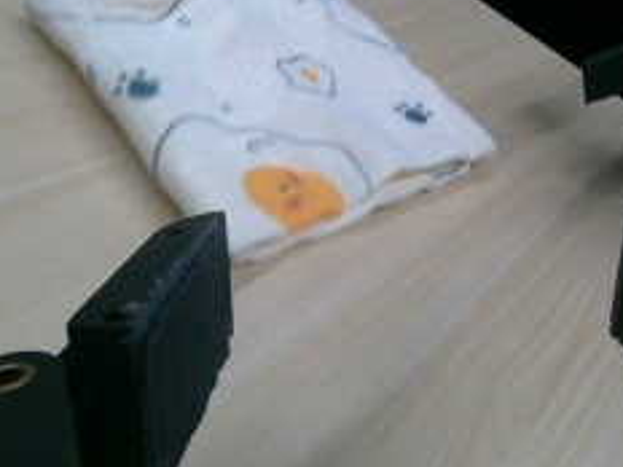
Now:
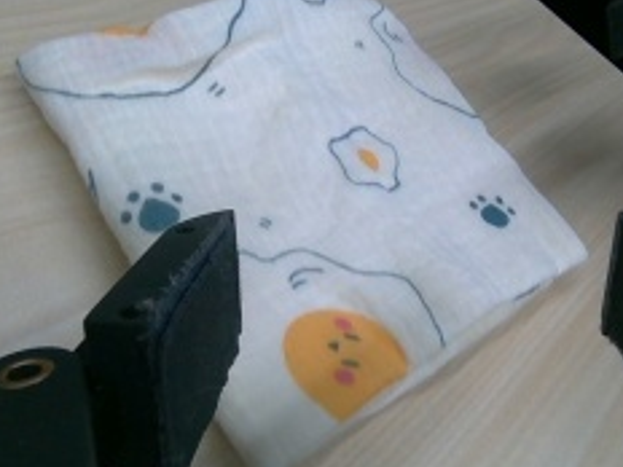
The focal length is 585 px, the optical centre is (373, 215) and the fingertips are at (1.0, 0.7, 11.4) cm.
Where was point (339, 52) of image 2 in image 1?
[283, 4]
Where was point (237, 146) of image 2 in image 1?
[202, 58]
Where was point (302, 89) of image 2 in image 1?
[253, 25]
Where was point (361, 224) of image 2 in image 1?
[304, 113]
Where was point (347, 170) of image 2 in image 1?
[292, 80]
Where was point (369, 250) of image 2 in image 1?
[310, 129]
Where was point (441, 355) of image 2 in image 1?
[371, 199]
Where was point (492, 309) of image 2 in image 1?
[413, 172]
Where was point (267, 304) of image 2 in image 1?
[229, 157]
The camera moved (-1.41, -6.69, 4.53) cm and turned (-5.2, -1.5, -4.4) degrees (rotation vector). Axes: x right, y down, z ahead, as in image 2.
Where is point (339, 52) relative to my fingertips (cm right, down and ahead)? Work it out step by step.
Same point in image 1: (283, 4)
Lens distortion: small
Corrected for the turn = (283, 4) rotated by (5.2, 1.5, 4.4) degrees = (315, -63)
Shift in y = -63 - 52 = -115 px
Pixels from centre = -63 - 215 = -278 px
Depth = (focal length * move down - pixels from centre * move ahead) / shift = (585 * (-6.69) - (-278) * 4.53) / (-115) = (-3913.65 - (-1259.34)) / (-115) = -2654.31 / (-115) = 23.1 cm
Right of the camera = (x - centre x) * depth / focal length = (339 - 373) * 23.1 / 585 = -1.3 cm
Down from the camera = (y - centre y) * depth / focal length = (52 - 215) * 23.1 / 585 = -6.4 cm
Offset = (right, down, depth) - fingertips = (-1.3, -6.4, 23.1) - (1.0, 0.7, 11.4) = (-2.3, -7.1, 11.7) cm
If I closed now, would that point be between the fingertips? no
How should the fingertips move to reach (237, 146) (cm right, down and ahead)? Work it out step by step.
Same point in image 1: (202, 58)
Lens distortion: small
Corrected for the turn = (202, 58) rotated by (5.2, 1.5, 4.4) degrees = (228, -12)
Shift in y = -12 - 146 = -158 px
Pixels from centre = -12 - 215 = -227 px
Depth = (focal length * move down - pixels from centre * move ahead) / shift = (585 * (-6.69) - (-227) * 4.53) / (-158) = (-3913.65 - (-1028.31)) / (-158) = -2885.34 / (-158) = 18.3 cm
Right of the camera = (x - centre x) * depth / focal length = (237 - 373) * 18.3 / 585 = -4.3 cm
Down from the camera = (y - centre y) * depth / focal length = (146 - 215) * 18.3 / 585 = -2.2 cm
Offset = (right, down, depth) - fingertips = (-4.3, -2.2, 18.3) - (1.0, 0.7, 11.4) = (-5.3, -2.9, 6.9) cm
If I closed now, would that point be between the fingertips? no
